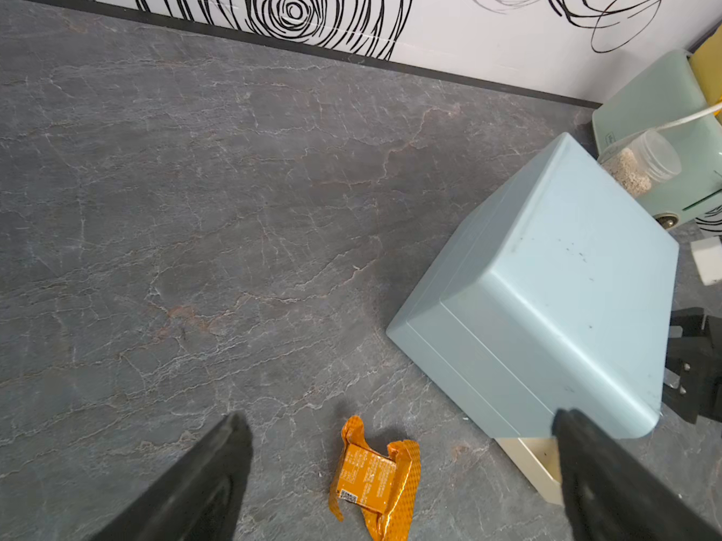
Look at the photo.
Tell me the sideways offset of the orange cookie packet relative to the end effector. [centimeters] Answer in a sentence.
I'd say 2.0 centimeters to the left.

What's the along-axis gap between the gripper tips and the orange cookie packet? [centimeters] Answer in a sentence.
I'd say 9.4 centimeters.

Need the vertical delta between the gripper's pointing axis and the orange cookie packet in end-effector coordinates. [centimeters] Tell me briefly.
19.2 centimeters down relative to the gripper axis.

